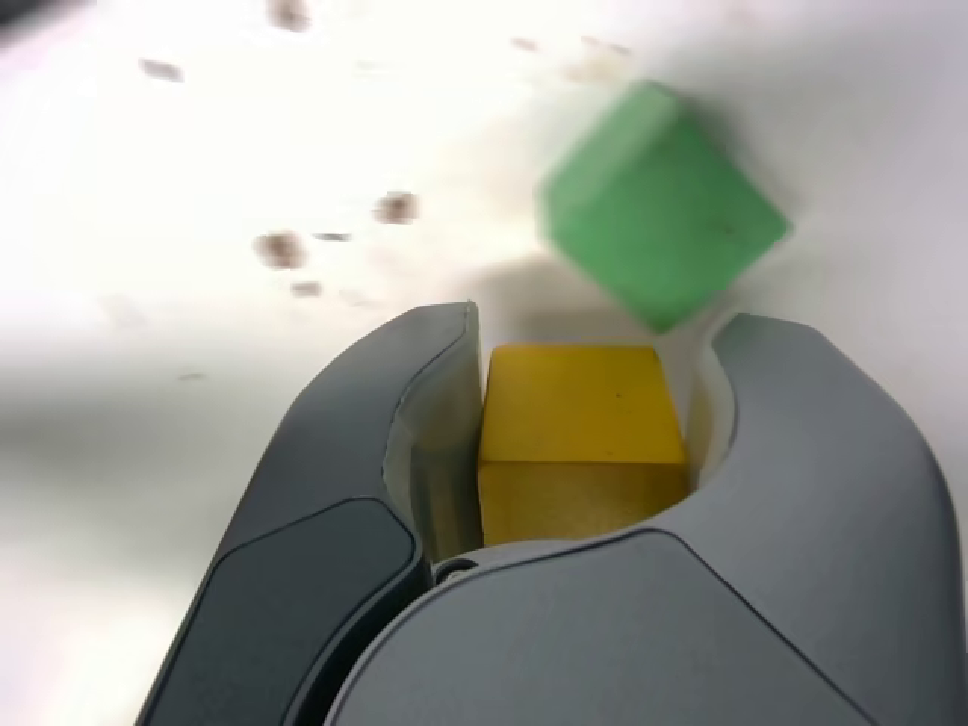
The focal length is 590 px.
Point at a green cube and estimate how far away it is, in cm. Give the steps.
Pixel: (651, 207)
Opposite edges: (587, 271), (718, 152)
Size in pixels = sqrt((718 - 587)^2 + (271 - 152)^2) = 177 px
Physical size: about 3.8 cm
Distance = focal length * physical size / size in pixels = 590 * 3.8 / 177 = 12.7 cm
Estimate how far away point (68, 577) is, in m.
0.281
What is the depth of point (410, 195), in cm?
17.2
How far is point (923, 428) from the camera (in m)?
0.211
